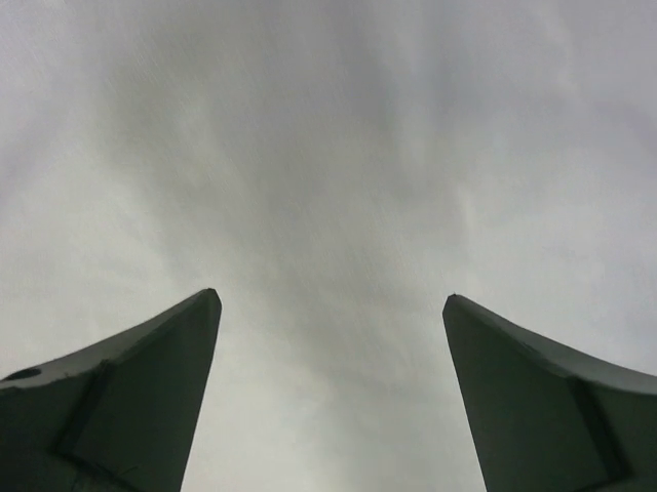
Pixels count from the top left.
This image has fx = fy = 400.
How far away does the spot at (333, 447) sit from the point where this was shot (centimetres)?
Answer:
24.8 centimetres
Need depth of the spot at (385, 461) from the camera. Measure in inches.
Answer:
10.0 inches
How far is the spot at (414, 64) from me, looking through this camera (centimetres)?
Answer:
16.5 centimetres
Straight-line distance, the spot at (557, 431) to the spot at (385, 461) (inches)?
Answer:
8.1 inches
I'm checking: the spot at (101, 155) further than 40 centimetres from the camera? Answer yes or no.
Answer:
no
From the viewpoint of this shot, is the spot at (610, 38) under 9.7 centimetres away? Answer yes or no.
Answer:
no
